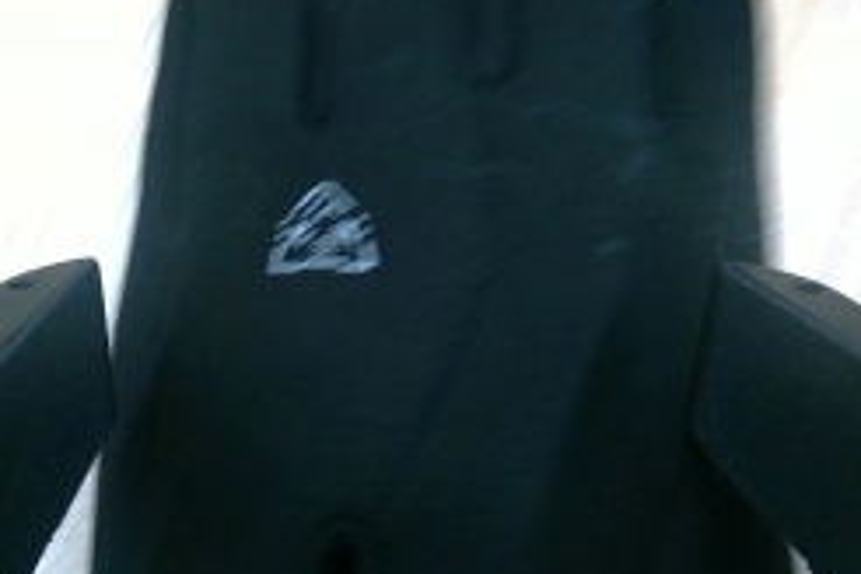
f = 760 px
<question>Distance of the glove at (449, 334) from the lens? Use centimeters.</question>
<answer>13.0 cm</answer>
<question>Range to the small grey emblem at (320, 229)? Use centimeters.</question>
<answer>13.8 cm</answer>
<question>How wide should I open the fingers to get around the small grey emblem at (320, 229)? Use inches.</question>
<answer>0.7 in</answer>
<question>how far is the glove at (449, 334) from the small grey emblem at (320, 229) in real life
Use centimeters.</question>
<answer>3.0 cm</answer>
